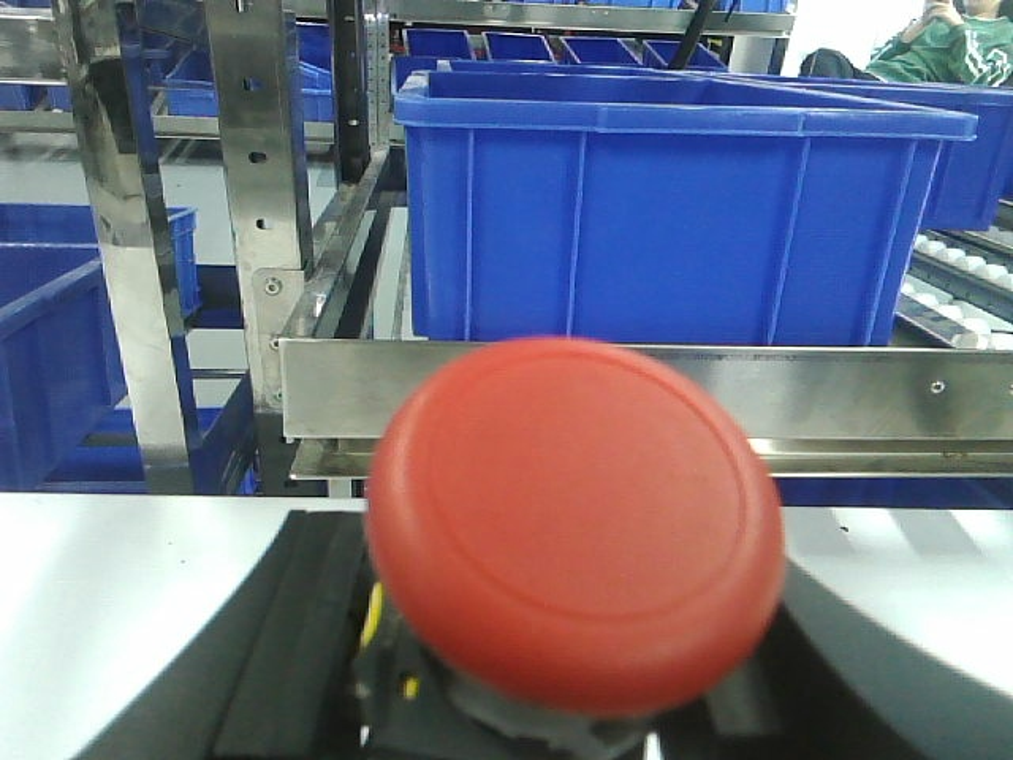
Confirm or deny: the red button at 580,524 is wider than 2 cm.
Yes.
